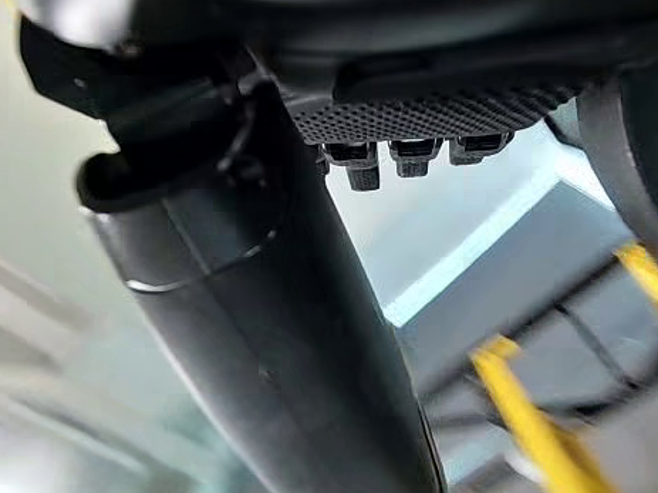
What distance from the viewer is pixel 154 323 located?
7.2 centimetres

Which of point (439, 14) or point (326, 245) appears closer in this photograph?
point (439, 14)

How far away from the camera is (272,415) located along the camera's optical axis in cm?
7.3

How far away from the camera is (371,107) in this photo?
0.252 ft

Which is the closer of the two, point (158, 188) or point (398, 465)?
point (158, 188)

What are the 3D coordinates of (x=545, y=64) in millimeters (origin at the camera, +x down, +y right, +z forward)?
(-24, 29, 58)

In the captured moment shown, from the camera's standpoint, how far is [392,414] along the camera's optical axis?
85 millimetres

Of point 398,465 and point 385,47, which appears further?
point 398,465

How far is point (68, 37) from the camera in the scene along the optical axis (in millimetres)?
55

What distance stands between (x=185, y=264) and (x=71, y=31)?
0.029 m

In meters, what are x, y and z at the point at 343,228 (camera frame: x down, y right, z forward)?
(-0.003, 0.003, 0.080)

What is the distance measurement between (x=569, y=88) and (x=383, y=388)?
2.40 inches

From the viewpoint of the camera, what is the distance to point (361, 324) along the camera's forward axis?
8.0cm

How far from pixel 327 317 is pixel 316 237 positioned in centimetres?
1.4

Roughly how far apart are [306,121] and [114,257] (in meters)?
0.040

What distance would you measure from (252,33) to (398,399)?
7.0cm

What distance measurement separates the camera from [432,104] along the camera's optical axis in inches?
2.98

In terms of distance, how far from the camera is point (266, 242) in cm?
6.2

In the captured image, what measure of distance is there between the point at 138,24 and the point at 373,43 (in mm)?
27

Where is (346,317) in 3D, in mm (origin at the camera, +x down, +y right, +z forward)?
(13, 3, 77)

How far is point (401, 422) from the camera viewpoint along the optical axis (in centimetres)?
8.7
